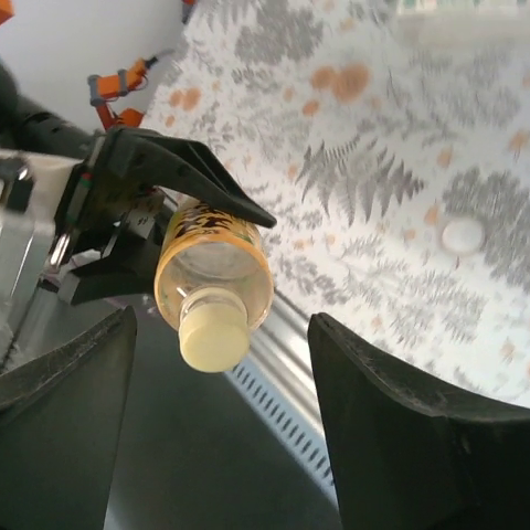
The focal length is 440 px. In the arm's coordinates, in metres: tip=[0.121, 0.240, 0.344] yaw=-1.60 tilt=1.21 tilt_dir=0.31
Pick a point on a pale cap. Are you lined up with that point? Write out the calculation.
Pale cap: at (214, 335)
Spot straight below the gripper: (465, 342)
Error right in the image ≈ -0.023 m
Error up in the image ≈ -0.005 m
Image right, in the arm's axes = (cos(yaw), sin(yaw)) = (cos(-1.60), sin(-1.60)) = (-0.029, -1.000)
Image up, in the arm's axes = (-sin(yaw), cos(yaw)) = (1.000, -0.029)
Move = error right × image right + error up × image up = -0.023 × (-0.029, -1.000) + (-0.005) × (1.000, -0.029) = (-0.004, 0.023) m
Goal = tip + move = (0.121, 0.240) + (-0.004, 0.023) = (0.117, 0.263) m
Length of the move = √((-0.004)² + 0.023²) = 0.023 m
Lined up (within 0.02 m)? 0.023 ≥ 0.02, so no
